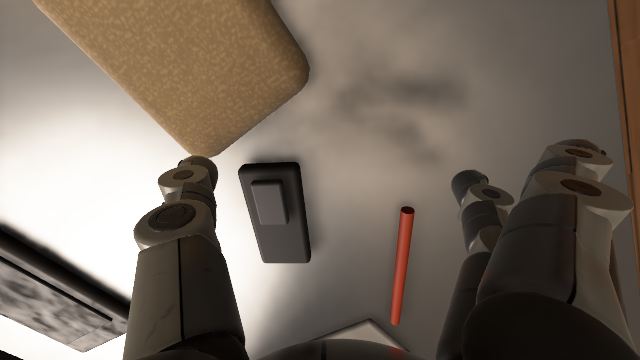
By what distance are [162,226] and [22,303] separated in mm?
492

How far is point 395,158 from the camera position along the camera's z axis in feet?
0.72

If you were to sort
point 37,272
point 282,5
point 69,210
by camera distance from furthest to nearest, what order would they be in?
point 37,272 > point 69,210 > point 282,5

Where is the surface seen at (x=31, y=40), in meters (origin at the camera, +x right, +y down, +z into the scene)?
(-0.235, -0.114, 0.188)

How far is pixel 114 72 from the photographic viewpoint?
0.16 meters

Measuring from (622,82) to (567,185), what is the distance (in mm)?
1313

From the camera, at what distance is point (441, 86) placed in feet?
0.61

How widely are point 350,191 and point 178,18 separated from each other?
0.19 meters

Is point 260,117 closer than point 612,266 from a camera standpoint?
No

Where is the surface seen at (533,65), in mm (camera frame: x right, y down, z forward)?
(162, -87, 175)

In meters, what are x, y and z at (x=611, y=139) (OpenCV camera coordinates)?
(0.250, -0.035, 0.198)

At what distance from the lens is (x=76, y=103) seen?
21.2 centimetres

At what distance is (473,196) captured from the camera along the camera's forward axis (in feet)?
0.41

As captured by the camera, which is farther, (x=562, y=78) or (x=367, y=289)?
(x=367, y=289)

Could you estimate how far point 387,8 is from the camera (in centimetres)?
16.4

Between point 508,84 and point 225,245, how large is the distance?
330mm

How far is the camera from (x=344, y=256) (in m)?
0.29

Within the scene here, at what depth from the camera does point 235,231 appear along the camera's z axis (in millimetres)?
279

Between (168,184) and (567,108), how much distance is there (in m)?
0.30

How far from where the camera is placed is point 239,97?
0.17 metres

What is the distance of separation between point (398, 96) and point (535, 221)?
153 mm

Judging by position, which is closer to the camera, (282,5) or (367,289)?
(282,5)

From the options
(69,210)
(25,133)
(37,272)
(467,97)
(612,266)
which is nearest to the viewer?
(612,266)
